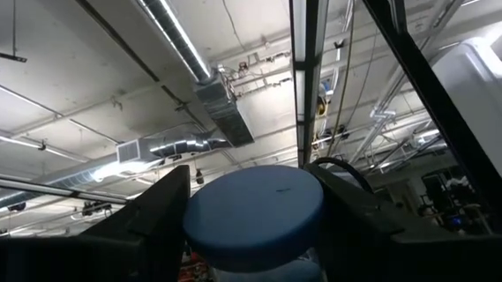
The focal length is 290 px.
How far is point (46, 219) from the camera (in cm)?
506.3
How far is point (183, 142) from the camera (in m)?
3.80
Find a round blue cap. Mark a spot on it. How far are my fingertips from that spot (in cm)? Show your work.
Where the fingertips would meet: pixel (248, 176), depth: about 11.0 cm
Round blue cap: pixel (250, 221), depth: about 7.8 cm
Forward = object depth - fingertip depth = 7.8 - 11.0 = -3.2 cm
Right of the fingertips: about -0.3 cm
Down from the fingertips: about 0.7 cm
Straight-line distance = sqrt(forward^2 + right^2 + down^2) = sqrt((-3.2)^2 + (-0.3)^2 + 0.7^2) = 3.3 cm
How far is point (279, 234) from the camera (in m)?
0.07
